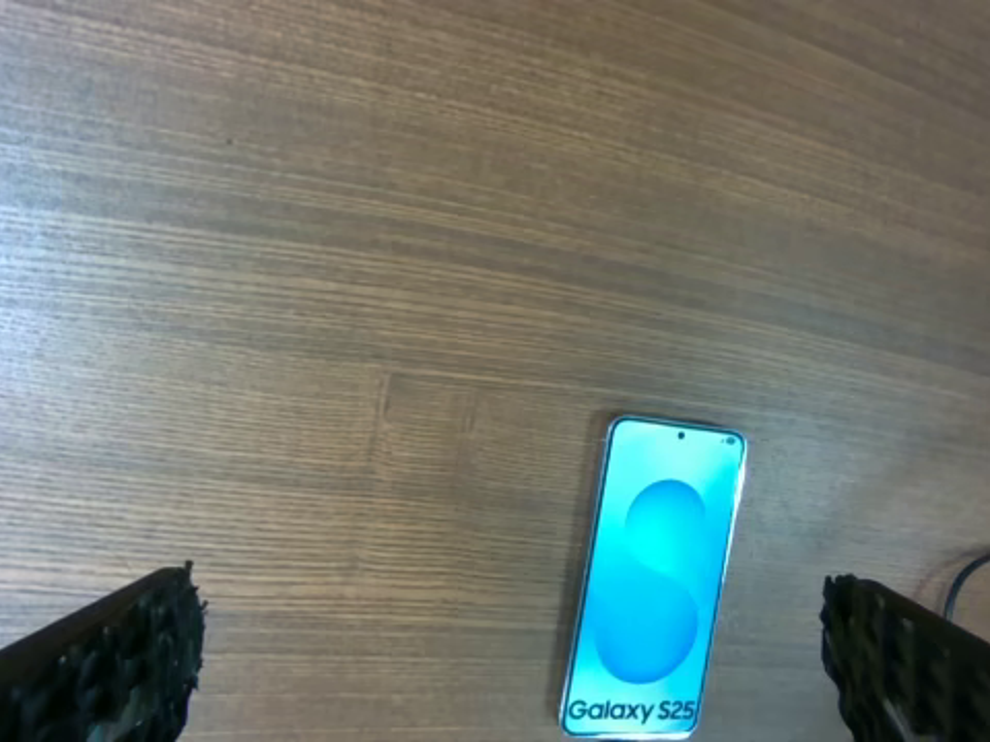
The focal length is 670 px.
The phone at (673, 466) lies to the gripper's right.
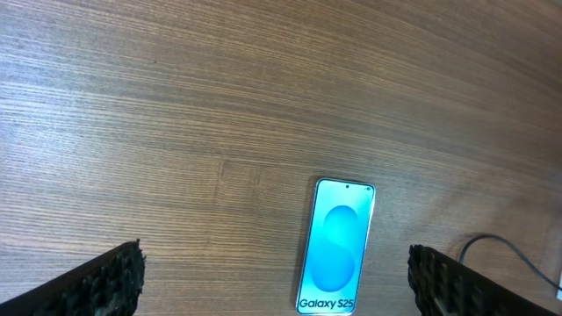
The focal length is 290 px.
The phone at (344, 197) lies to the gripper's right.
